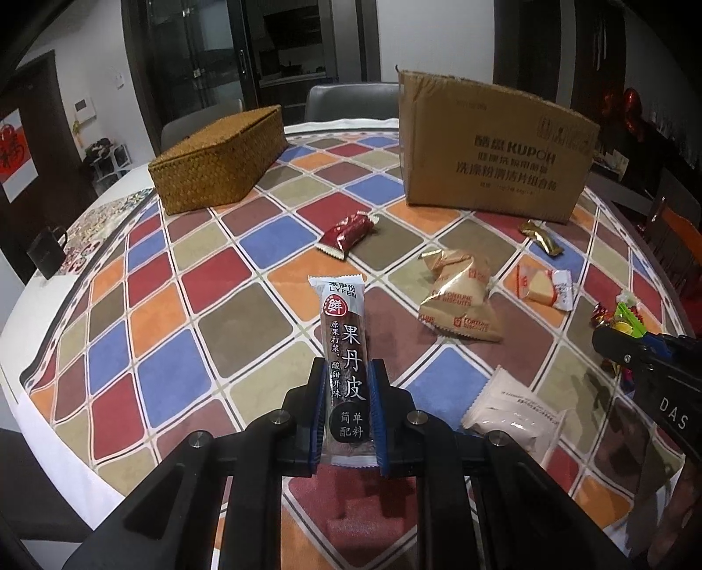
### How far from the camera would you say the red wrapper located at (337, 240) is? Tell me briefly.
That's 0.240 m.

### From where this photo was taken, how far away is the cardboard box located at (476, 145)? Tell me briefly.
Close to 0.220 m.

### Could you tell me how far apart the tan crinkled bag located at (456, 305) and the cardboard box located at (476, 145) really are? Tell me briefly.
It's about 0.178 m.

